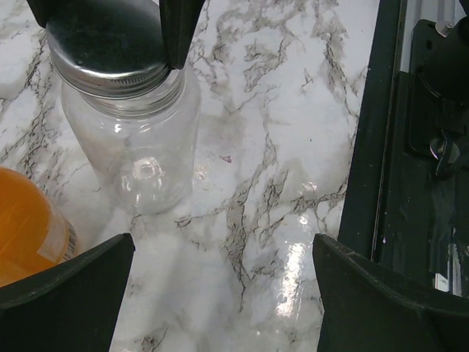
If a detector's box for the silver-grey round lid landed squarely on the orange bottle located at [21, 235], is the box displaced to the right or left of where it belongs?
left
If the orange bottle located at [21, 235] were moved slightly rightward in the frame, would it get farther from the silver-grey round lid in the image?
no
